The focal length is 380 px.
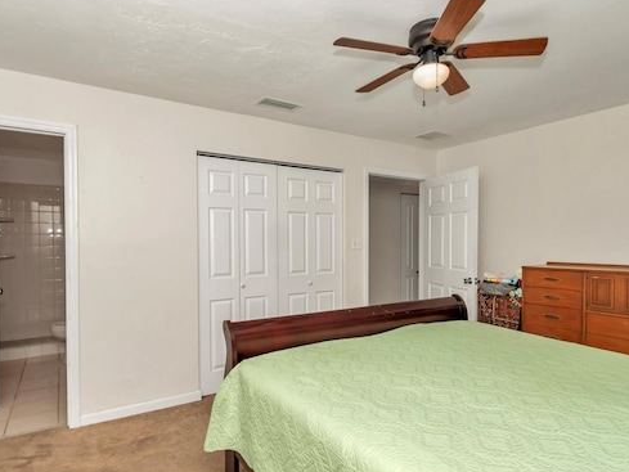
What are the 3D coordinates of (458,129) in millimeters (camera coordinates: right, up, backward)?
(1448, 1067, -3759)

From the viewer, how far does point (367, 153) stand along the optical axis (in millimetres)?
4142

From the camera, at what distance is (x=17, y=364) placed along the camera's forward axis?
414 centimetres

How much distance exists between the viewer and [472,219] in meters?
3.82

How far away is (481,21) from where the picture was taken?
1894mm

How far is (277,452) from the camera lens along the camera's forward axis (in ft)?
4.71

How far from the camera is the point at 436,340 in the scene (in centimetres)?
220

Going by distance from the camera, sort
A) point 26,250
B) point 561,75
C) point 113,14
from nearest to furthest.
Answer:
point 113,14 → point 561,75 → point 26,250

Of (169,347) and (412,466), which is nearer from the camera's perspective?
(412,466)

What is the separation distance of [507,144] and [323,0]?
116 inches

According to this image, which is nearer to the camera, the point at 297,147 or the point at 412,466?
the point at 412,466

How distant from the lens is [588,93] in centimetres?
281

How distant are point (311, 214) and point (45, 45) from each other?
2.40 meters

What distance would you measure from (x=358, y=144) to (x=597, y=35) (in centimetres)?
231

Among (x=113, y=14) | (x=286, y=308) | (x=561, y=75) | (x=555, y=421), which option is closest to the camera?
(x=555, y=421)

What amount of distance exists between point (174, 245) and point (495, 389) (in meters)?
2.54

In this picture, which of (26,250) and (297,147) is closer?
(297,147)

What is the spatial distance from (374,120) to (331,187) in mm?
827

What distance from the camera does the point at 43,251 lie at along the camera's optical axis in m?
4.57

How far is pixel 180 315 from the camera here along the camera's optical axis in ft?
10.2

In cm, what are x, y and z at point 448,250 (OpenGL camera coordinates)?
(148, -16, -410)

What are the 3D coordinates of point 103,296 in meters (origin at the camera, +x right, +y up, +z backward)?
(-1.56, -0.45, -2.82)

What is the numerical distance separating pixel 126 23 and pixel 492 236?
12.3ft
